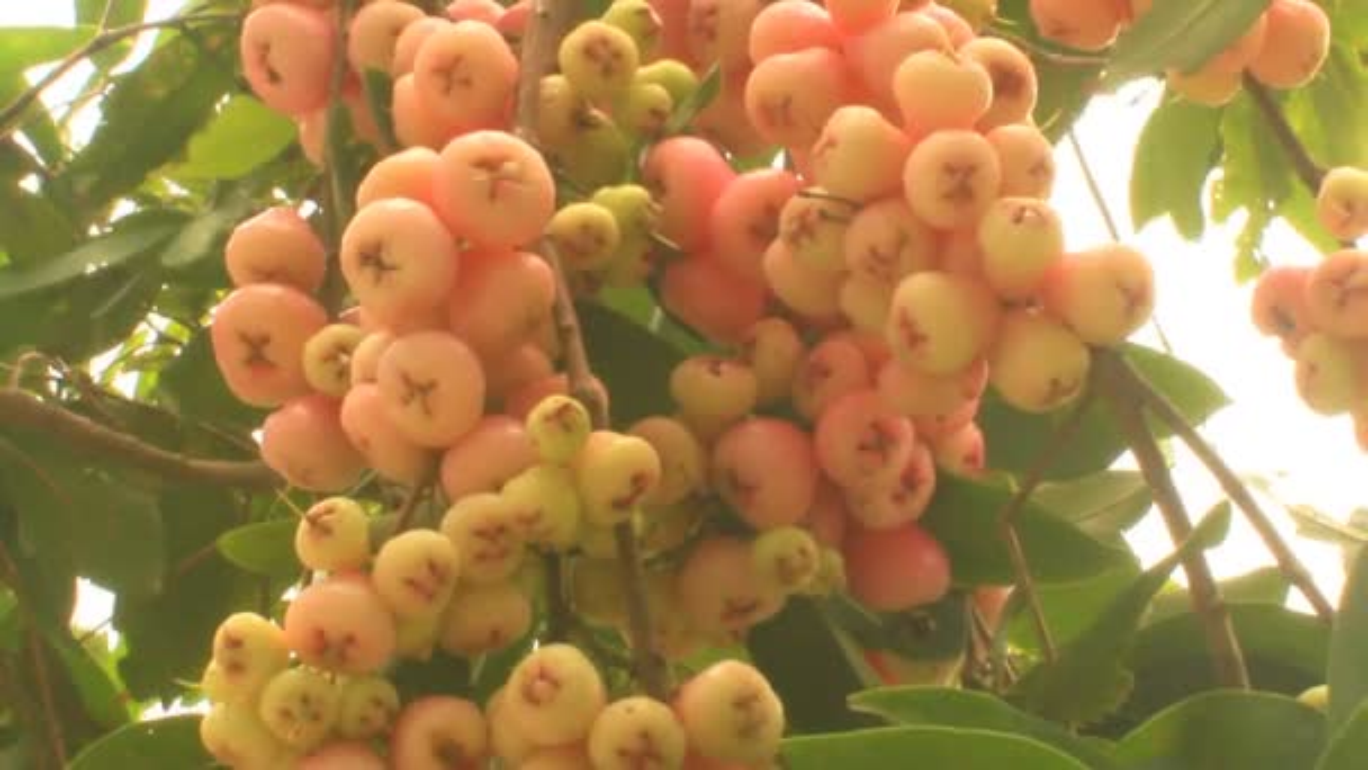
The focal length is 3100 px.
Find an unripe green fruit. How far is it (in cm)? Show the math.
Pixel: (554, 694)
Edges: (536, 744), (572, 647)
Apparent size = √((572 − 536)² + (744 − 647)²) = 103 px
Actual size ≈ 3.0 cm
Distance = focal length × actual size ÷ apparent size = 3100 × 3.0 ÷ 103 = 90.3 cm
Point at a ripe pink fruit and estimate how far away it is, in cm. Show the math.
Pixel: (399, 260)
Edges: (376, 201), (419, 316)
Apparent size = √((419 − 376)² + (316 − 201)²) = 123 px
Actual size ≈ 3.8 cm
Distance = focal length × actual size ÷ apparent size = 3100 × 3.8 ÷ 123 = 95.8 cm
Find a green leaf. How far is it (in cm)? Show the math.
Pixel: (1096, 419)
Edges: (988, 453), (1216, 383)
Apparent size = √((1216 − 988)² + (453 − 383)²) = 239 px
Actual size ≈ 9.0 cm
Distance = focal length × actual size ÷ apparent size = 3100 × 9.0 ÷ 239 = 116.7 cm
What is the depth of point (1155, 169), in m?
1.44
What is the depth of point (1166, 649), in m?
1.09
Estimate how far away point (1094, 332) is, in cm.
97.5
